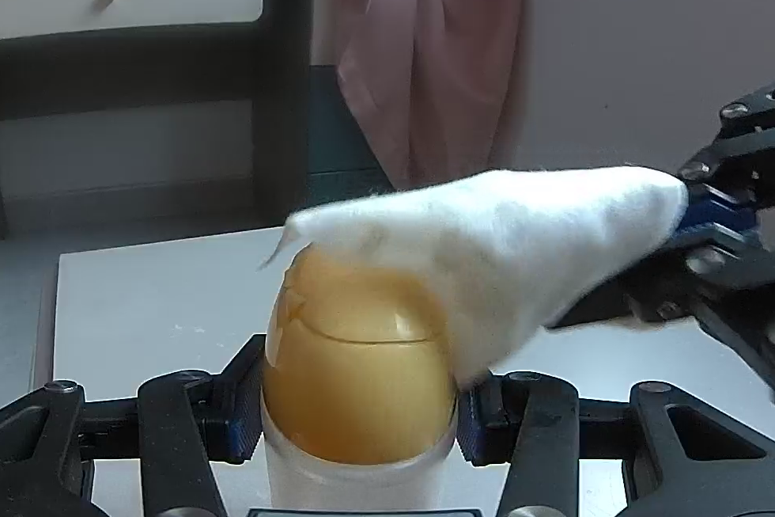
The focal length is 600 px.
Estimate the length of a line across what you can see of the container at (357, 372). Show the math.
True size: about 3.4 cm
Edges: (262, 378), (451, 378)
Apparent size = 451 - 262 = 189 px
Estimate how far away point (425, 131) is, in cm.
117.9
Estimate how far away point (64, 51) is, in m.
1.356
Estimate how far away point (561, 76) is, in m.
1.042
